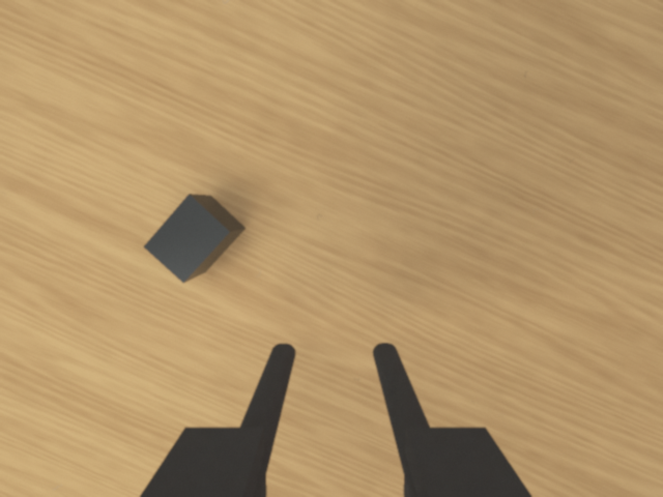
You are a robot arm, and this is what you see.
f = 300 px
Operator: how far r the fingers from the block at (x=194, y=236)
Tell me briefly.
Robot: Roughly 8.9 cm.
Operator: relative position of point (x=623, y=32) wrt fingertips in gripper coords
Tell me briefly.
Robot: Travel 14.3 cm to the right, 15.5 cm up and 2.6 cm forward.
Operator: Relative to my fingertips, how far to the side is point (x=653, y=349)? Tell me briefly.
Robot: 18.0 cm to the right or so.
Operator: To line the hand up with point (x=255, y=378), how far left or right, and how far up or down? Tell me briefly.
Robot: 4.8 cm to the left and 3.4 cm down, then it's aligned.
